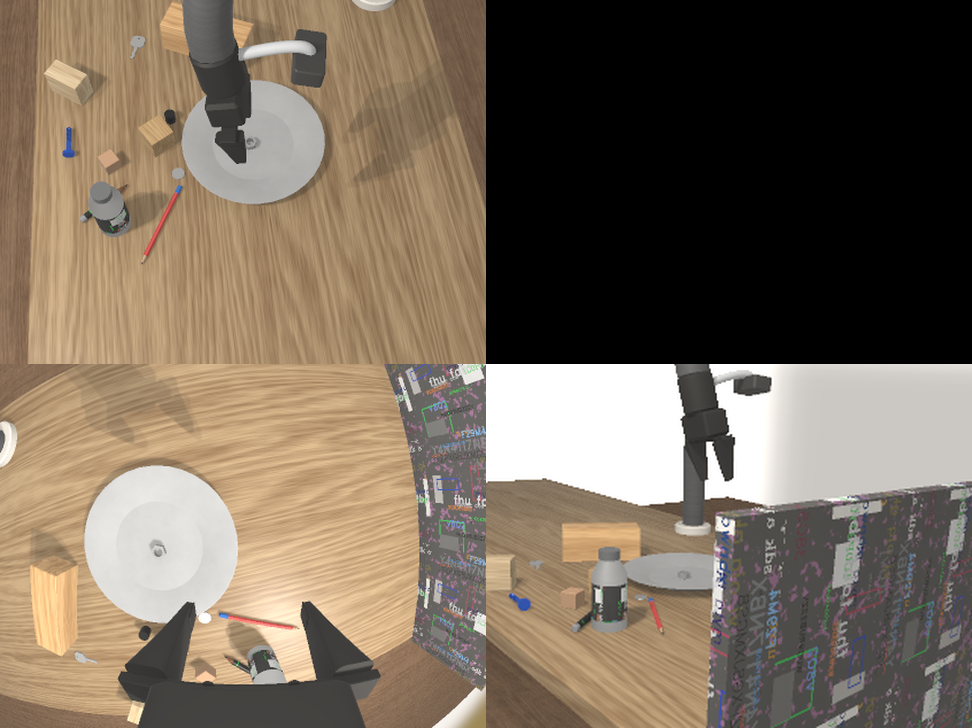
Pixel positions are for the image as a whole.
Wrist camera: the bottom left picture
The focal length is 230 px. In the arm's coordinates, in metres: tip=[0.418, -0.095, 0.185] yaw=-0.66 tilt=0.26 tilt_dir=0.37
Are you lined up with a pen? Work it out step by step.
Pen: at (238, 665)
Going straight down, the gripper lands at: (229, 551)
Gap right in the picture ≈ 0.013 m
Gap up in the picture ≈ -0.210 m
Picture right, in the arm's axes = (cos(yaw), sin(yaw)) = (cos(-0.66), sin(-0.66)) = (0.790, -0.613)
Picture up, in the arm's axes = (-sin(yaw), cos(yaw)) = (0.613, 0.790)
Move = gap right × picture right + gap up × picture up = 0.013 × (0.790, -0.613) + (-0.210) × (0.613, 0.790) = (-0.118, -0.174) m
New position = tip + move = (0.418, -0.095) + (-0.118, -0.174) = (0.300, -0.269) m
Distance to move = √((-0.118)² + (-0.174)²) = 0.210 m
Lined up (within 0.02 m)? 0.210 ≥ 0.02, so no
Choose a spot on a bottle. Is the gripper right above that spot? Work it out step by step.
Bottle: at (264, 666)
Going straight down, the gripper lands at: (229, 551)
Gap right in the picture ≈ 0.048 m
Gap up in the picture ≈ -0.176 m
Picture right, in the arm's axes = (cos(yaw), sin(yaw)) = (cos(-0.66), sin(-0.66)) = (0.790, -0.613)
Picture up, in the arm's axes = (-sin(yaw), cos(yaw)) = (0.613, 0.790)
Move = gap right × picture right + gap up × picture up = 0.048 × (0.790, -0.613) + (-0.176) × (0.613, 0.790) = (-0.070, -0.168) m
New position = tip + move = (0.418, -0.095) + (-0.070, -0.168) = (0.348, -0.263) m
Distance to move = √((-0.070)² + (-0.168)²) = 0.182 m
Lined up (within 0.02 m)? 0.182 ≥ 0.02, so no
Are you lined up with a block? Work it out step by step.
Block: at (204, 673)
Going straight down, the gripper lands at: (229, 551)
Gap right in the picture ≈ -0.045 m
Gap up in the picture ≈ -0.212 m
Picture right, in the arm's axes = (cos(yaw), sin(yaw)) = (cos(-0.66), sin(-0.66)) = (0.790, -0.613)
Picture up, in the arm's axes = (-sin(yaw), cos(yaw)) = (0.613, 0.790)
Move = gap right × picture right + gap up × picture up = -0.045 × (0.790, -0.613) + (-0.212) × (0.613, 0.790) = (-0.166, -0.140) m
New position = tip + move = (0.418, -0.095) + (-0.166, -0.140) = (0.252, -0.235) m
Distance to move = √((-0.166)² + (-0.140)²) = 0.217 m
Lined up (within 0.02 m)? 0.217 ≥ 0.02, so no
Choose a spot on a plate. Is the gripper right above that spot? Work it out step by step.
Plate: at (170, 524)
Going straight down, the gripper lands at: (229, 551)
Gap right in the picture ≈ -0.083 m
Gap up in the picture ≈ 0.039 m
Picture right, in the arm's axes = (cos(yaw), sin(yaw)) = (cos(-0.66), sin(-0.66)) = (0.790, -0.613)
Picture up, in the arm's axes = (-sin(yaw), cos(yaw)) = (0.613, 0.790)
Move = gap right × picture right + gap up × picture up = -0.083 × (0.790, -0.613) + 0.039 × (0.613, 0.790) = (-0.042, 0.082) m
New position = tip + move = (0.418, -0.095) + (-0.042, 0.082) = (0.376, -0.013) m
Distance to move = √((-0.042)² + 0.082²) = 0.092 m
Lined up (within 0.02 m)? 0.092 ≥ 0.02, so no
